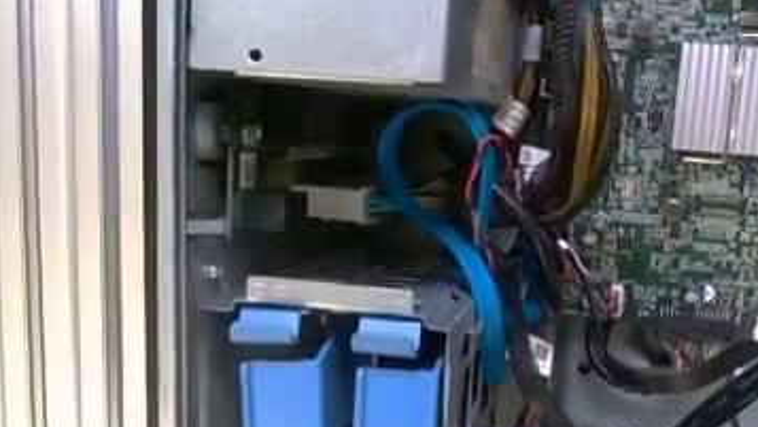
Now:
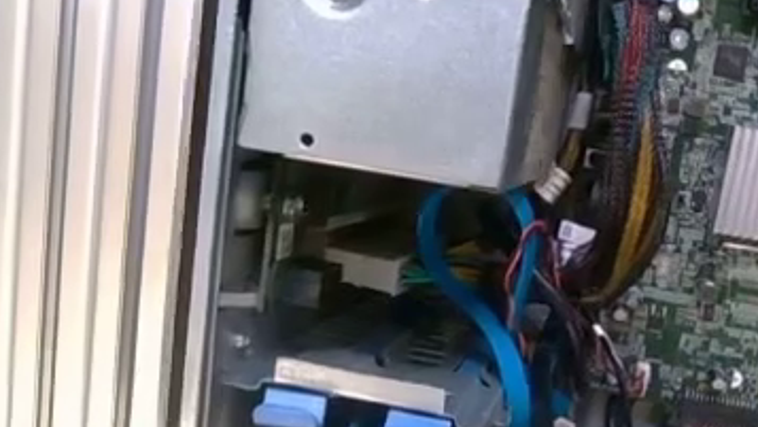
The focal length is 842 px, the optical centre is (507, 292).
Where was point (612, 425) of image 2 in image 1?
[592, 349]
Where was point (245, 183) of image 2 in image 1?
[202, 114]
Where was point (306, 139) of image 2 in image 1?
[255, 54]
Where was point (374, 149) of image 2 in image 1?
[320, 58]
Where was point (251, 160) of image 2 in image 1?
[206, 90]
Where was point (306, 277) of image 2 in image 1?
[271, 202]
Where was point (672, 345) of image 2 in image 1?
[643, 265]
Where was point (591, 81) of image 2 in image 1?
[540, 13]
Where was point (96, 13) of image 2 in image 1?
out of view
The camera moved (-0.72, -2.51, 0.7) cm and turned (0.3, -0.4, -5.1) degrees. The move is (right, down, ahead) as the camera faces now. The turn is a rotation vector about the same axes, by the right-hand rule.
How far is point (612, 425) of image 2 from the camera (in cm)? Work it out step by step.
Match in image 1: (592, 349)
Lens distortion: small
Corrected for the turn = (592, 349) rotated by (-0.3, 0.4, 5.1) degrees = (592, 361)
Disparity in y = 361 - 425 = -64 px
Pixels from centre = 361 - 292 = 69 px
Depth = (focal length · move down - pixels from centre · move ahead) / disparity = (842 · (-2.51) - 69 · 0.7) / (-64) = (-2113.42 - 48.3) / (-64) = -2161.72 / (-64) = 33.8 cm
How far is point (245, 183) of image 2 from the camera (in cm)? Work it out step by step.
Match in image 1: (202, 114)
Lens distortion: small
Corrected for the turn = (202, 114) rotated by (-0.3, 0.4, 5.1) degrees = (226, 93)
Disparity in y = 93 - 183 = -90 px
Pixels from centre = 93 - 292 = -199 px
Depth = (focal length · move down - pixels from centre · move ahead) / disparity = (842 · (-2.51) - (-199) · 0.7) / (-90) = (-2113.42 - (-139.3)) / (-90) = -1974.12 / (-90) = 21.9 cm
